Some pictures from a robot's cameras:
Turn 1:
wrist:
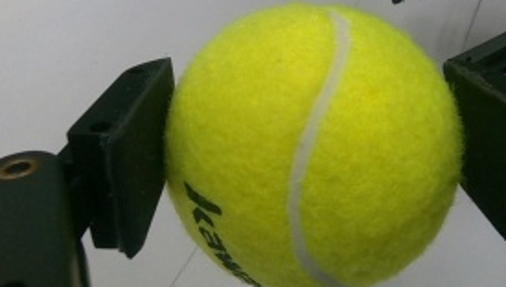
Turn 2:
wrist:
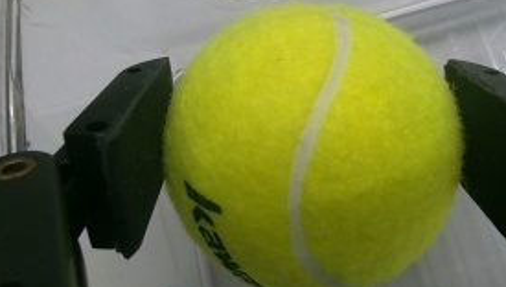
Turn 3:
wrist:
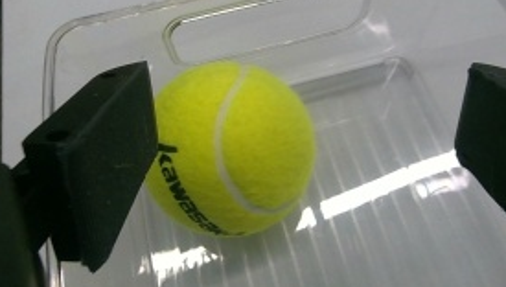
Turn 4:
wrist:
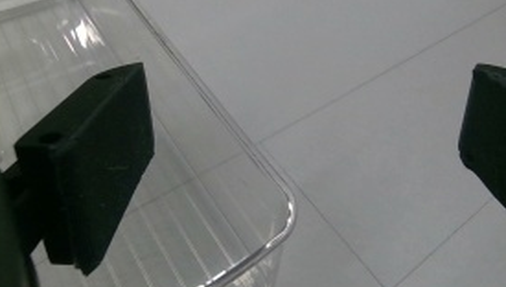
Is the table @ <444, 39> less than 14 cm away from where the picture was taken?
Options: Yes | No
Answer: No
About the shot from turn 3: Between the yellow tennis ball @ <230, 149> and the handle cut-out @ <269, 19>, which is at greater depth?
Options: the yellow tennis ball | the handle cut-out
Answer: the handle cut-out
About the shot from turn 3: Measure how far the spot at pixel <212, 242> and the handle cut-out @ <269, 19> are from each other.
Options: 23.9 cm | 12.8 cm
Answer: 12.8 cm
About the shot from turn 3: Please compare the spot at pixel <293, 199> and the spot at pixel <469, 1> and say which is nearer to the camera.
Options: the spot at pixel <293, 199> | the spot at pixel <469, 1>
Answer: the spot at pixel <293, 199>
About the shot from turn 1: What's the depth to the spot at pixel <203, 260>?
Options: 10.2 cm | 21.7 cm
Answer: 21.7 cm
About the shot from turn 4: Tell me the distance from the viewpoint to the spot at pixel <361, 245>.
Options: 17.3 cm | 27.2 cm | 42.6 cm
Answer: 17.3 cm
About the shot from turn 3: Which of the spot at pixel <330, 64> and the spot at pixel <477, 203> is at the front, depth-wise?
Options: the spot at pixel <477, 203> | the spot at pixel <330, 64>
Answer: the spot at pixel <477, 203>
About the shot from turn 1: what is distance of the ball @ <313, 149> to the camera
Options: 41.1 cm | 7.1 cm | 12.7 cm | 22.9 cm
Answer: 7.1 cm
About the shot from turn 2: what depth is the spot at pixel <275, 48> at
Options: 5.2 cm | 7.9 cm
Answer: 7.9 cm
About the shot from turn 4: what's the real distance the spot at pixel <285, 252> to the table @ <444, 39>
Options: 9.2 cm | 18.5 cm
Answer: 18.5 cm
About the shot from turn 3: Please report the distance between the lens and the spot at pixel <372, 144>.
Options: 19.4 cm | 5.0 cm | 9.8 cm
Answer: 19.4 cm
